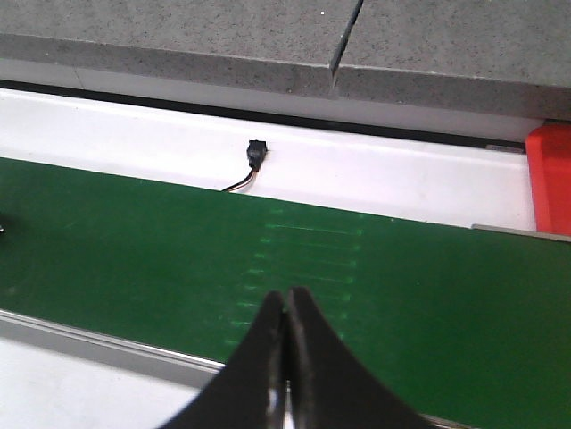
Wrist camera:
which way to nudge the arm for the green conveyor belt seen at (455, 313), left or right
right

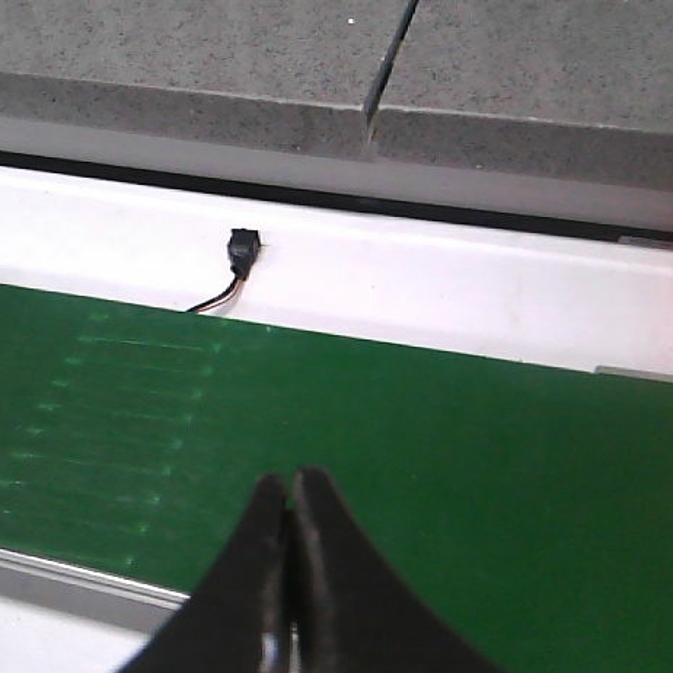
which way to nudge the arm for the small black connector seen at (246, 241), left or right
left

